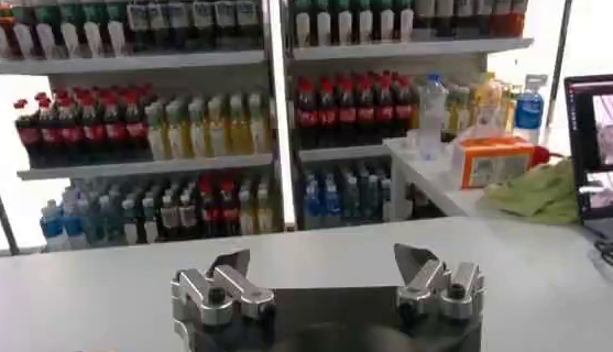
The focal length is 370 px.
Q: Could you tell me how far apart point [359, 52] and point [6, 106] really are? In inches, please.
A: Around 70.1 in.
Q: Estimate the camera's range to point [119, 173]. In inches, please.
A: 51.3 in.
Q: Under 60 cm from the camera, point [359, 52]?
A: no
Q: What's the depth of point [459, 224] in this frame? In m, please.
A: Roughly 0.619 m from the viewpoint.
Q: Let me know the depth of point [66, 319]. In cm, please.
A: It's about 44.2 cm away.
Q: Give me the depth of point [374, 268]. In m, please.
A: 0.511 m.
